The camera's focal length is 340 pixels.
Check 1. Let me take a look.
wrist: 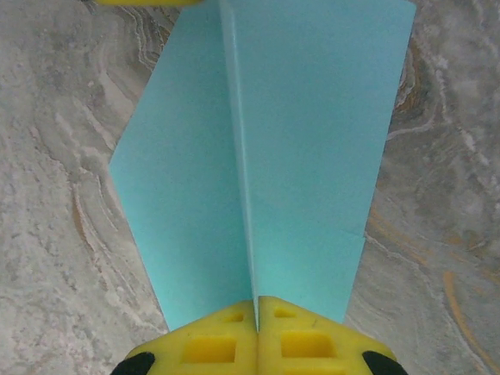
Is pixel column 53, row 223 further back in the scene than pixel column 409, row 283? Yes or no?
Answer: Yes
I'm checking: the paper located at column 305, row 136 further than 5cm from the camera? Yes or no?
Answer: Yes
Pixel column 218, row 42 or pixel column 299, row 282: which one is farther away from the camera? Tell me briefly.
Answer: The more distant is pixel column 218, row 42.
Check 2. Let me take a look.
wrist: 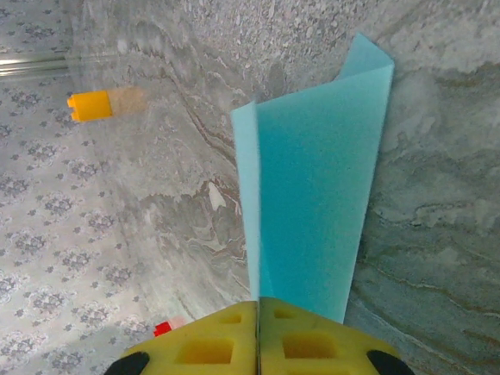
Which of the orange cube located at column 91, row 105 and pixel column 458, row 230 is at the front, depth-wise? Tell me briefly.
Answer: pixel column 458, row 230
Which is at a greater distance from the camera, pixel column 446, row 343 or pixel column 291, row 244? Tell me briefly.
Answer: Pixel column 291, row 244, by depth.
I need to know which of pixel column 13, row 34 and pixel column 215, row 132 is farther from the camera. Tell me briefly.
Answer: Pixel column 13, row 34 is deeper.
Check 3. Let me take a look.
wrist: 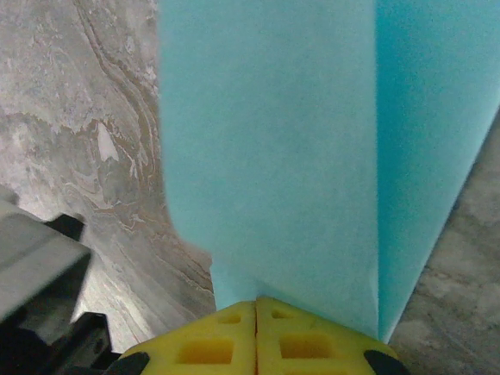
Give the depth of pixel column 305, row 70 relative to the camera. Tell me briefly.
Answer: 6.5cm.
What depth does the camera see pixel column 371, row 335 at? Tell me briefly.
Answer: Roughly 6.8cm.
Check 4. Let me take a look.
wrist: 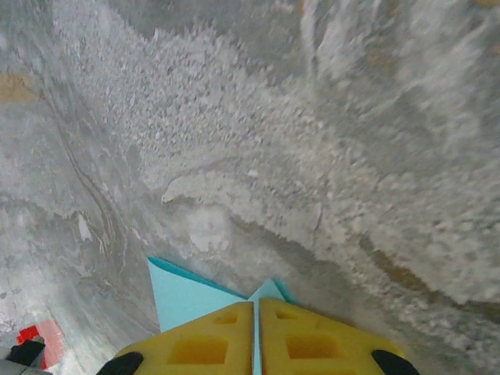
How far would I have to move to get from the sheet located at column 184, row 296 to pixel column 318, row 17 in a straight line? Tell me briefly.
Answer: I get 10.4cm.
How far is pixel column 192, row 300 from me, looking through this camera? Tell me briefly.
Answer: 12.5cm, roughly.
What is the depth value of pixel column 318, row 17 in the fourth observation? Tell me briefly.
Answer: It's 6.6cm away.
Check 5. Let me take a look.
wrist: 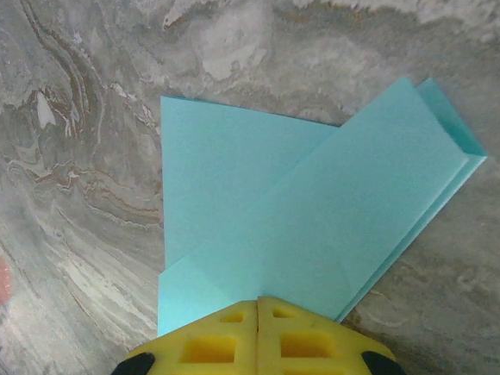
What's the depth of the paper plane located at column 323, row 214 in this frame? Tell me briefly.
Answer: Around 7.3cm.
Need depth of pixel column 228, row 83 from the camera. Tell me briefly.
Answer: Approximately 8.5cm.
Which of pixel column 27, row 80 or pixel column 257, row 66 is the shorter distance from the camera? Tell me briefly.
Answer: Pixel column 257, row 66 is nearer.
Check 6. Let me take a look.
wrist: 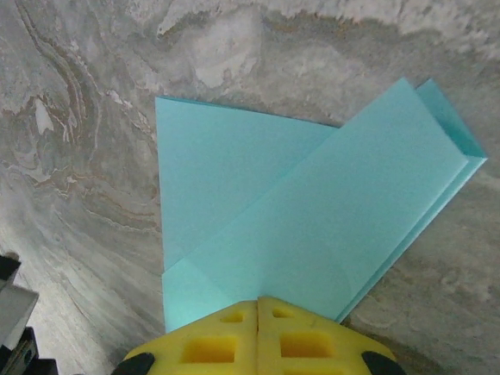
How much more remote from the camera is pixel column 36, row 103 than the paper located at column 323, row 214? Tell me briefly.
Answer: That's about 10.1cm.
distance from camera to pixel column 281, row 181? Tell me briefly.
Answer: Roughly 7.9cm.
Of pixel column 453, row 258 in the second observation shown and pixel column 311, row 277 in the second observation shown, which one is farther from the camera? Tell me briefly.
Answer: Pixel column 311, row 277 in the second observation shown sits farther back.
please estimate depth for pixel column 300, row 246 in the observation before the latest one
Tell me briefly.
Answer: Pixel column 300, row 246 in the observation before the latest one sits about 8.0cm away.
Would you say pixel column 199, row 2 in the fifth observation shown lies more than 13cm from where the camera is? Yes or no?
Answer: No
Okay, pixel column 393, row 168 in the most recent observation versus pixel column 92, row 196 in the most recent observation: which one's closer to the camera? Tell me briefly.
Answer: It's pixel column 393, row 168 in the most recent observation.
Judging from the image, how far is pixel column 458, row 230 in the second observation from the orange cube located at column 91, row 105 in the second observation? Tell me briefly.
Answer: About 41.6cm apart.
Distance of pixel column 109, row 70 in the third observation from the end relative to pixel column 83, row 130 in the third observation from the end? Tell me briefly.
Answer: That's roughly 4.9cm.
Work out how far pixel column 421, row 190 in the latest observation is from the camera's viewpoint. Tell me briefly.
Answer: Maybe 6.0cm.
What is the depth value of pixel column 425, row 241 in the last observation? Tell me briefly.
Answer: Roughly 6.2cm from the viewpoint.
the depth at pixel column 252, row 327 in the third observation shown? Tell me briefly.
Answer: That's 7.4cm.
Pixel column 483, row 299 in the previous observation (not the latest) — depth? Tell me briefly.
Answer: I'd estimate 5.7cm.
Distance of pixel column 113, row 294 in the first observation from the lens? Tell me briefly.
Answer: Approximately 11.6cm.
